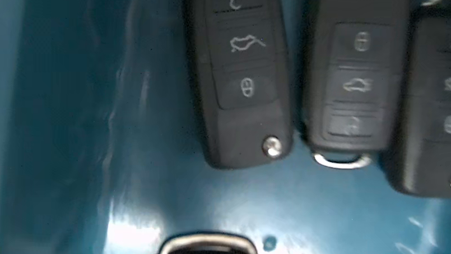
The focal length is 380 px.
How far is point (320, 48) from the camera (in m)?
0.12
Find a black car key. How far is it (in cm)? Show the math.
Location: (237, 47)
Edge pixels: (190, 62), (287, 53)
Size in the image = √((287 - 190)² + (62 - 53)²) = 97 px
Real size ≈ 3.0 cm
Distance = focal length · real size / size in the image = 380 · 3.0 / 97 = 11.8 cm
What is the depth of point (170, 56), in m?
0.13
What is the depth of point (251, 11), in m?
0.11
